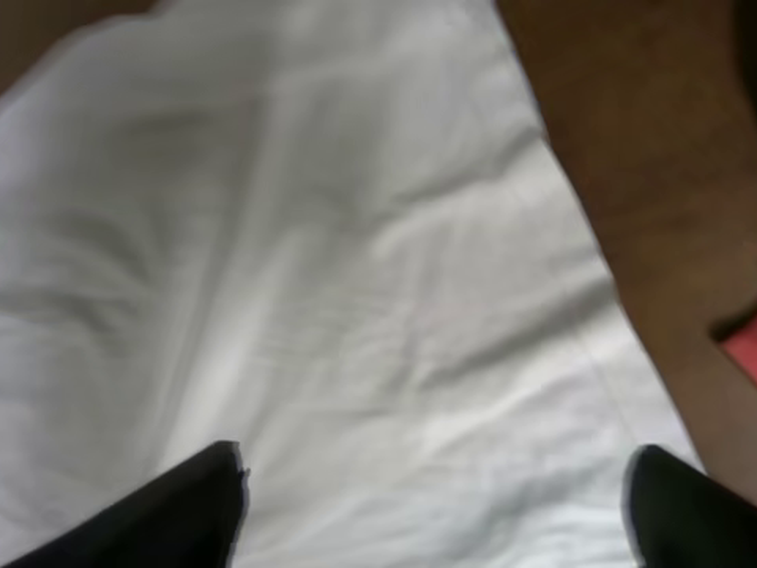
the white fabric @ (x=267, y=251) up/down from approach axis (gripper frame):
down: 4.6cm
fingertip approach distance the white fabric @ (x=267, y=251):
23.1cm
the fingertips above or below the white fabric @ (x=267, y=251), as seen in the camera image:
below
